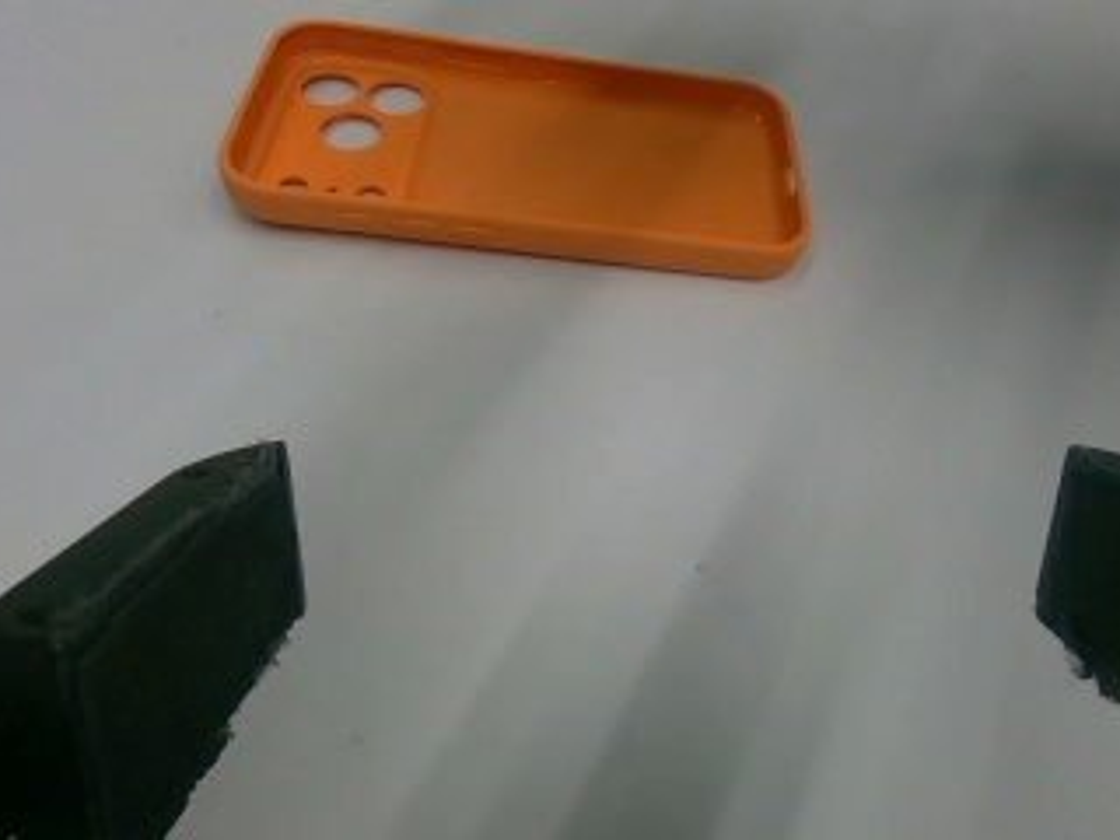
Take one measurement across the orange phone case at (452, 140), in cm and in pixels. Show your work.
Physical size ≈ 15.5 cm
Endpoints: (236, 116), (802, 181)
Apparent size = sqrt((802 - 236)^2 + (181 - 116)^2) = 570 px
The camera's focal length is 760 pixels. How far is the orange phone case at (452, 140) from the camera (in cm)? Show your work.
Distance from the camera = focal length * physical size / apparent size = 760 * 15.5 / 570 = 20.7 cm
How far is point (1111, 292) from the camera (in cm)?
22.0
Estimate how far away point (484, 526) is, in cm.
15.7
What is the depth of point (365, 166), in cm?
20.5
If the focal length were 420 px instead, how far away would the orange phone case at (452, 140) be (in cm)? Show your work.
Distance from the camera = focal length * physical size / apparent size = 420 * 15.5 / 570 = 11.4 cm
